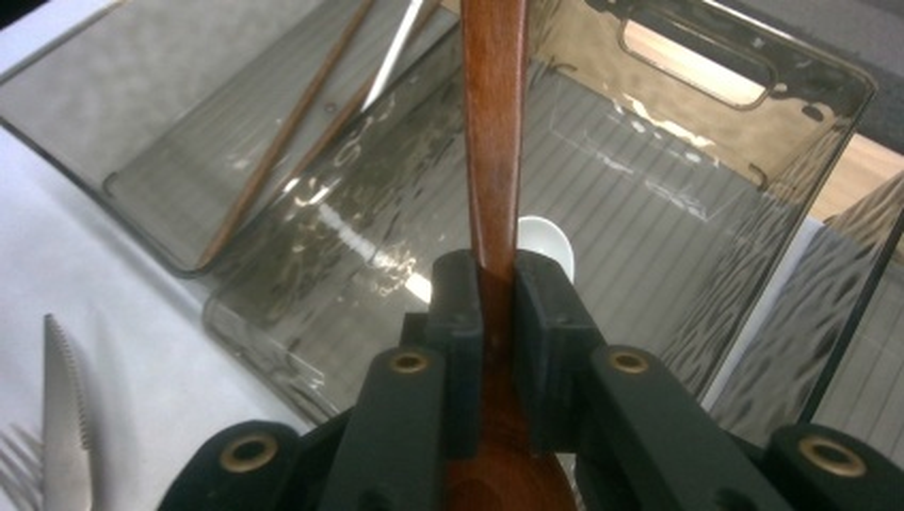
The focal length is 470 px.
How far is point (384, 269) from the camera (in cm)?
25.2
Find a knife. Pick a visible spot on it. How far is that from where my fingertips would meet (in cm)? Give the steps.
Where the fingertips would meet: pixel (488, 282), depth ≈ 11.2 cm
Knife: pixel (67, 473), depth ≈ 20.0 cm
Ahead = object depth - fingertip depth = 20.0 - 11.2 = 8.8 cm
Right of the fingertips ≈ -17.6 cm
Down from the fingertips ≈ 8.8 cm
Total distance = √(ahead² + right² + down²) = √(8.8² + (-17.6)² + 8.8²) = 21.6 cm
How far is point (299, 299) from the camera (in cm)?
23.8
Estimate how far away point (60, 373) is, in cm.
21.5
